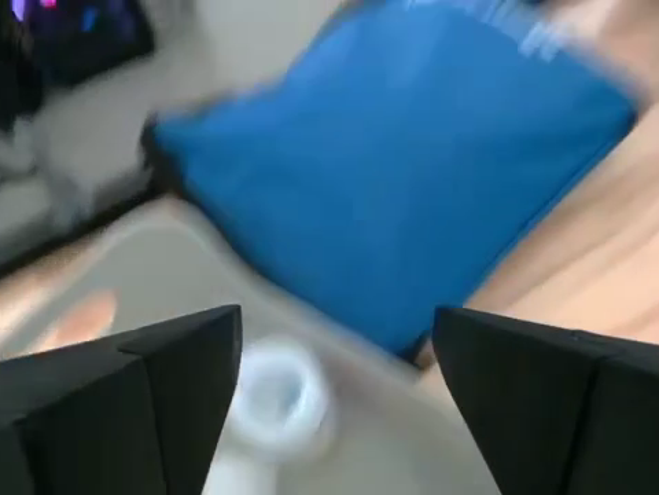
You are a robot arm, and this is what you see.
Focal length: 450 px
(1) Depth reading at pixel <375, 176>?
Solution: It's 198 mm away.
(2) what is the distance from camera to pixel <500, 76> minus the distance to pixel <444, 270>
Solution: About 38 mm further away.
(3) quick check: pixel <360, 24> or pixel <440, 123> closer to cam?
Solution: That would be pixel <440, 123>.
(4) What's the depth to pixel <214, 268>?
Solution: That's 199 mm.
